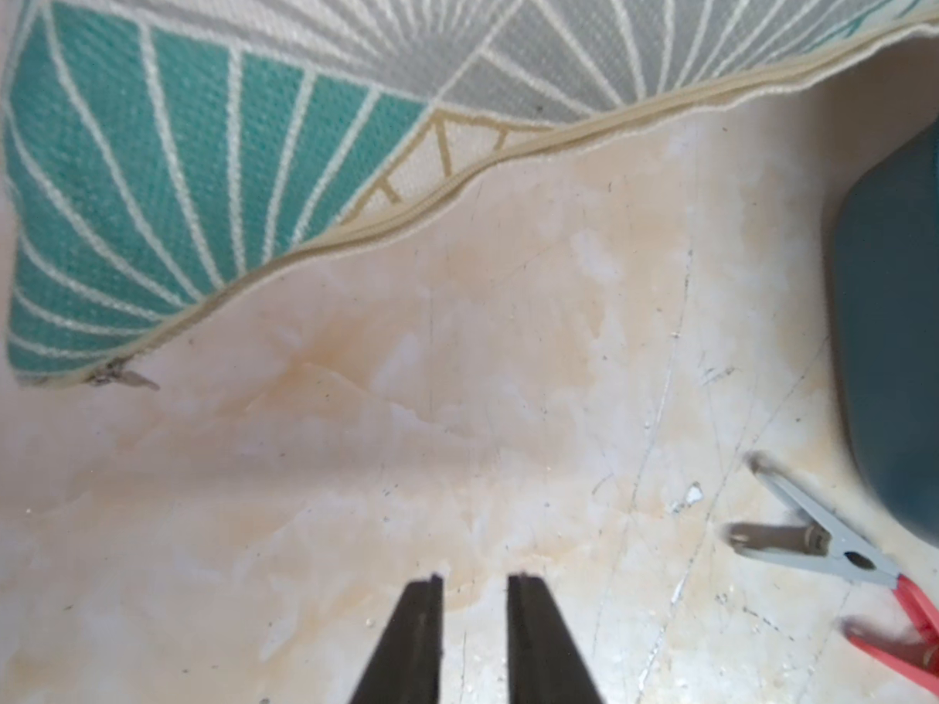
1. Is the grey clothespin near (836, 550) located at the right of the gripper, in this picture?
Yes
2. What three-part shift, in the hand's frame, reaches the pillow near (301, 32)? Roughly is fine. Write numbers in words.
Left: thirty millimetres, up: eighty-eight millimetres and forward: forty millimetres
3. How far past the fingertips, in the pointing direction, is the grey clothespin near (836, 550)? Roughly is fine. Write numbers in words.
Sixty-six millimetres
